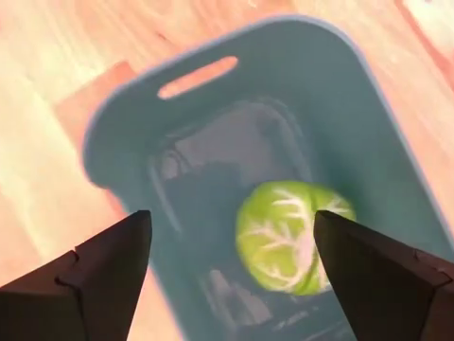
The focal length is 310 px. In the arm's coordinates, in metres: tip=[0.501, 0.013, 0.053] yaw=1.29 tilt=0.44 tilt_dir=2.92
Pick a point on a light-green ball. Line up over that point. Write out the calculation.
Light-green ball: at (283, 238)
Where the gripper would land: (233, 222)
Offset right in the picture ≈ 0.018 m
Offset up in the picture ≈ -0.005 m
Picture right, in the arm's axes = (cos(yaw), sin(yaw)) = (cos(1.29), sin(1.29)) = (0.277, 0.961)
Picture up, in the arm's axes = (-sin(yaw), cos(yaw)) = (-0.961, 0.277)
Move = offset right * picture right + offset up * picture up = 0.018 * (0.277, 0.961) + (-0.005) * (-0.961, 0.277) = (0.010, 0.016) m
Target = tip + move = (0.501, 0.013) + (0.010, 0.016) = (0.511, 0.029) m
Distance to move = sqrt(0.010^2 + 0.016^2) = 0.019 m
Lined up before the move (within 0.02 m)? 0.019 < 0.02, so yes
